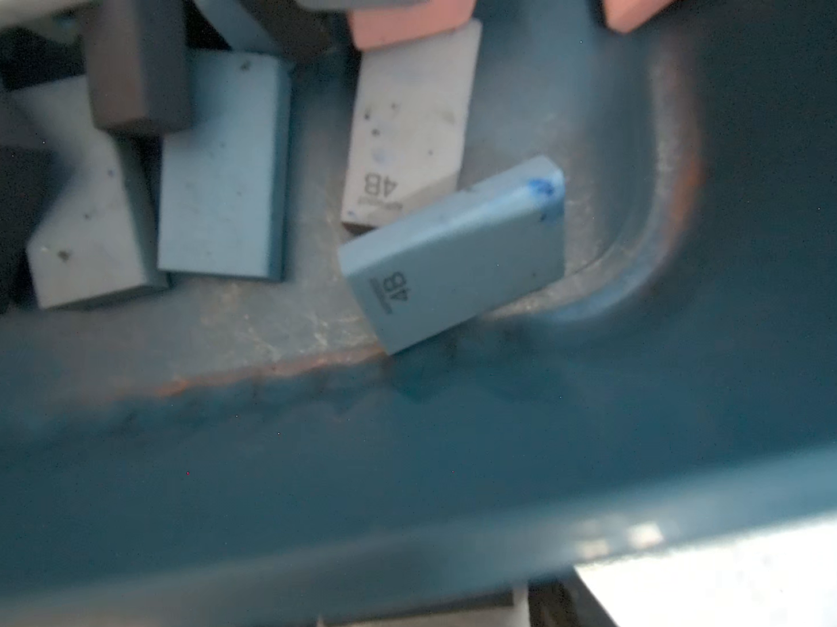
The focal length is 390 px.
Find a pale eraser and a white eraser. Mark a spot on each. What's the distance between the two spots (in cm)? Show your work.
Pale eraser: at (413, 77), depth ≈ 8.2 cm
White eraser: at (440, 266), depth ≈ 7.6 cm
Difference across the image ≈ 3.9 cm
Depth difference = 8.2 − 7.6 = 0.6 cm
Straight-line distance = √(difference across the image² + depth difference²) = √(3.9² + 0.6²) = 3.9 cm
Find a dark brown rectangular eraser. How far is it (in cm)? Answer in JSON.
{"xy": [134, 32], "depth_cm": 6.8}
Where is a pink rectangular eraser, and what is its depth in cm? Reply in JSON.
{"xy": [379, 27], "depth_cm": 7.5}
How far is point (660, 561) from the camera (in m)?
0.10
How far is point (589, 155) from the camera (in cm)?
9.2
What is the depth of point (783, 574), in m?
0.10
